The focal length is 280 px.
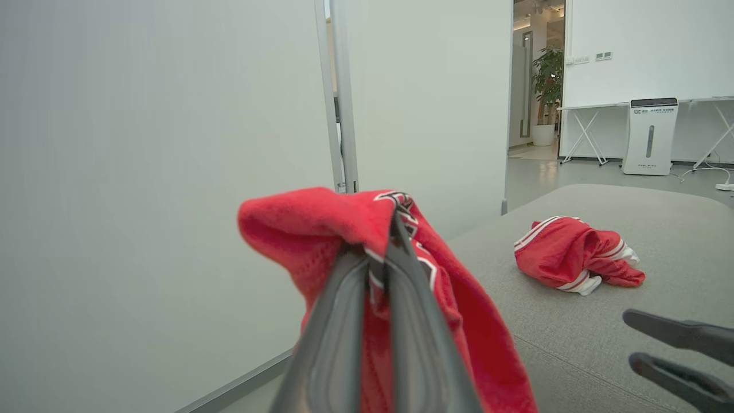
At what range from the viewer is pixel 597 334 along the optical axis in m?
0.37

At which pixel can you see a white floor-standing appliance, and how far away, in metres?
(651,135), 2.303 metres

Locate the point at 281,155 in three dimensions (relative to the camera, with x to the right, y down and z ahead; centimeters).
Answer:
(-20.2, -10.2, 66.5)

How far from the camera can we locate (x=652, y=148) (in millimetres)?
2321

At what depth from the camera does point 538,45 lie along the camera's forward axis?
13.364ft

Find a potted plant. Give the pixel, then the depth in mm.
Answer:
(550,69), 3997 mm

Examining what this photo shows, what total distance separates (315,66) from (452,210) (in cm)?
74.6

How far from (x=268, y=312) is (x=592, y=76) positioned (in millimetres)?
3789

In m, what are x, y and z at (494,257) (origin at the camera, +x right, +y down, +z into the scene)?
(0.261, 0.120, 0.576)

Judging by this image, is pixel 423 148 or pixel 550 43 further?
pixel 550 43

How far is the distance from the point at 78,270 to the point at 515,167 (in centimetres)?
366.1

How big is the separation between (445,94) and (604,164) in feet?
10.18

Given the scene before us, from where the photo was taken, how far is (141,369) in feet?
1.76

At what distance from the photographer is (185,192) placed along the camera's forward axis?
55.0cm

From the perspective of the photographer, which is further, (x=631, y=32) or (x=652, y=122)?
(x=631, y=32)

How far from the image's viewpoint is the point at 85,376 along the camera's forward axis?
47.7 cm

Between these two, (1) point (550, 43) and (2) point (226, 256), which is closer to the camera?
(2) point (226, 256)

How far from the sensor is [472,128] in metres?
1.12

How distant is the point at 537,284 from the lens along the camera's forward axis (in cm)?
47.5
